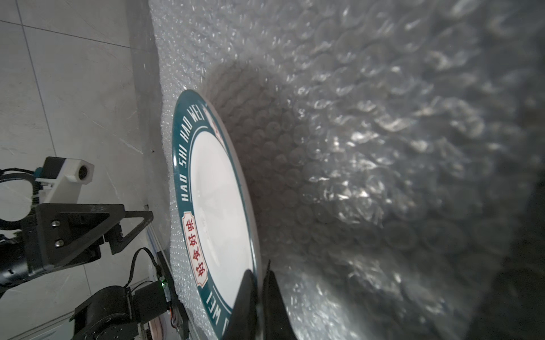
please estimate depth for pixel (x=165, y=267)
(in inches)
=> 17.3 inches
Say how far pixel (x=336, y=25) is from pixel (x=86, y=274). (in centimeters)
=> 85.7 centimeters
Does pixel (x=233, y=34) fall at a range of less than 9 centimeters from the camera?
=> no
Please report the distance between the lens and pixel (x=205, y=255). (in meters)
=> 0.201 meters
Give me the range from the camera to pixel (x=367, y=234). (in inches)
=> 2.9 inches
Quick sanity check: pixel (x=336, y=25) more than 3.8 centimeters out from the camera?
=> yes
